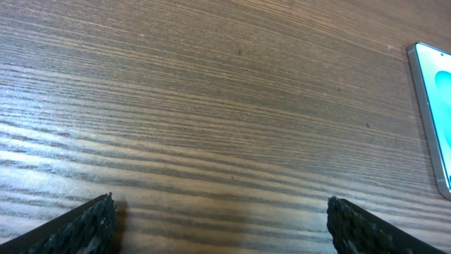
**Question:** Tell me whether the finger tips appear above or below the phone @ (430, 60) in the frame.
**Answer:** below

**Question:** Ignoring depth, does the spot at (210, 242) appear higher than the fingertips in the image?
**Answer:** no

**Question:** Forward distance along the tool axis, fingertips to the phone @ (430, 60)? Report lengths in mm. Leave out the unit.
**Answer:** 150

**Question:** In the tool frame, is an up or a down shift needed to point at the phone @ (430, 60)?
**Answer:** up

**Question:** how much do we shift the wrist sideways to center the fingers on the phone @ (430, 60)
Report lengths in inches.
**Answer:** 7.6 right

